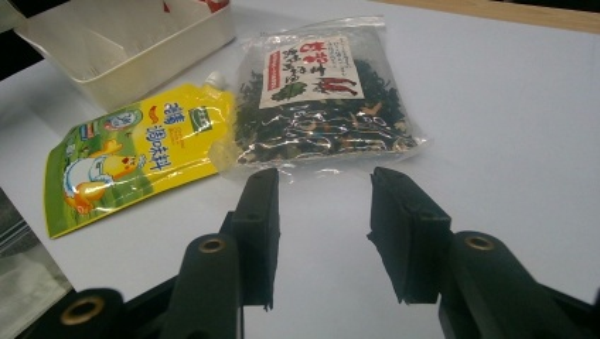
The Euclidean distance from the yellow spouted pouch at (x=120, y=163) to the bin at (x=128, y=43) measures 261 mm.
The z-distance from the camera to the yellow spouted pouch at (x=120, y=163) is 291 mm.
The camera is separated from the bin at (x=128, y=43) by 455 mm.
